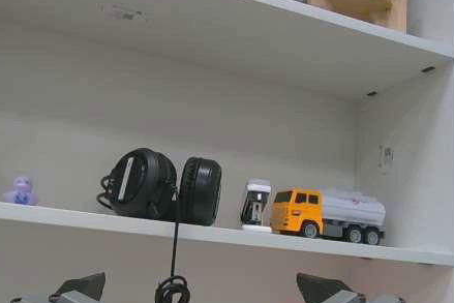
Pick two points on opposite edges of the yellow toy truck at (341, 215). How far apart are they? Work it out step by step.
True size ≈ 20.3 cm
Edge pixels: (272, 209), (384, 220)
Size in the image = sqrt((384 - 272)^2 + (220 - 209)^2) = 113 px
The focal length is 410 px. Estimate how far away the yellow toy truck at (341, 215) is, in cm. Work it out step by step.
Distance from the camera = focal length * true size / size in the image = 410 * 20.3 / 113 = 73.7 cm
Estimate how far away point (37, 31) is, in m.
0.708
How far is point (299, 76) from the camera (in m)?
0.797
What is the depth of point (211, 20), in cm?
63.0
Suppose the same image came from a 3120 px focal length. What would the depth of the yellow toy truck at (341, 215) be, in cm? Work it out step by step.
Distance from the camera = focal length * true size / size in the image = 3120 * 20.3 / 113 = 560.5 cm
